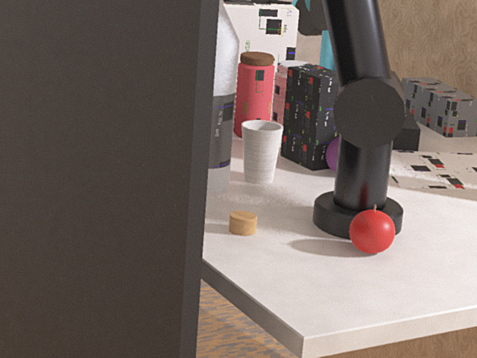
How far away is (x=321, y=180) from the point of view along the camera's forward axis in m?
1.87

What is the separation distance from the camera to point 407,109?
219.6cm

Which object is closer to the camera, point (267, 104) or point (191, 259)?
point (191, 259)

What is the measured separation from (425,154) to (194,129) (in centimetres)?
100.1

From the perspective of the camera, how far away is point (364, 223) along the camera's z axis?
5.054 feet

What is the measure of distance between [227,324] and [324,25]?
1198 mm

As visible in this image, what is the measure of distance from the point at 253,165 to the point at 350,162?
24.4cm

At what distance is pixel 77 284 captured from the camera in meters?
1.45

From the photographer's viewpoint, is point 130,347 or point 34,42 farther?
point 34,42

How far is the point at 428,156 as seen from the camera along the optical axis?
2045 millimetres

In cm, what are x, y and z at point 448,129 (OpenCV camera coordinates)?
(39.8, -9.4, 217.2)

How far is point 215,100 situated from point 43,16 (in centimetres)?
33.8

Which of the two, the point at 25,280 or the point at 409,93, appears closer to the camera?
the point at 25,280

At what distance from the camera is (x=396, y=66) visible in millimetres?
2533

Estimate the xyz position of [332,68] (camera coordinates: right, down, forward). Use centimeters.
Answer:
(19.0, -22.4, 232.0)

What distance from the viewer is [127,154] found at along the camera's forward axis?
1.28 m

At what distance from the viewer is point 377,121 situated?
1564 mm

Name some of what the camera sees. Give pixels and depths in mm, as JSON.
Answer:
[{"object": "cylinder", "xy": [242, 223], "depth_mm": 1589}, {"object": "cup", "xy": [260, 150], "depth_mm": 1798}]
